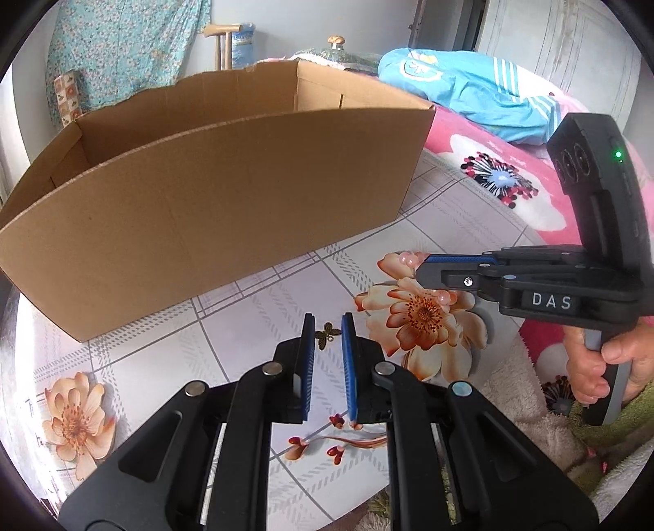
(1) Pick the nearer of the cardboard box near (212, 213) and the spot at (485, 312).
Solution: The cardboard box near (212, 213), it seems.
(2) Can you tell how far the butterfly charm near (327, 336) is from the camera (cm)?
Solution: 15.2 centimetres or so.
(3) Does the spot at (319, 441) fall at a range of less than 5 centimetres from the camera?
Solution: no
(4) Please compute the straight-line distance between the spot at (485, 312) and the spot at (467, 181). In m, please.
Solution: Around 0.174 metres, point to point.
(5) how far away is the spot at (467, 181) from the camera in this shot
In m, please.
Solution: It's 0.266 metres away.
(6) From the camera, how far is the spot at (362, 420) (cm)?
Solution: I'd estimate 6.4 centimetres.
